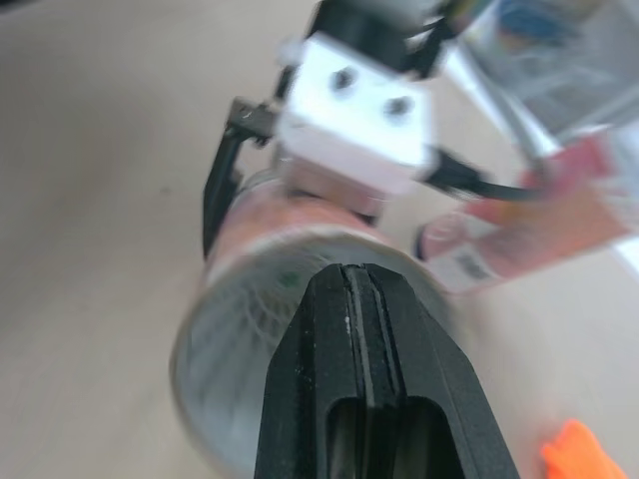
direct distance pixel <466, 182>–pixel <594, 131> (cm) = 15
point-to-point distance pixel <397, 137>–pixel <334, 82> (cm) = 3
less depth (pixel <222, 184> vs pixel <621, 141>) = pixel <222, 184>
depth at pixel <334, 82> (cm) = 12
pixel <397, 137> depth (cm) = 12
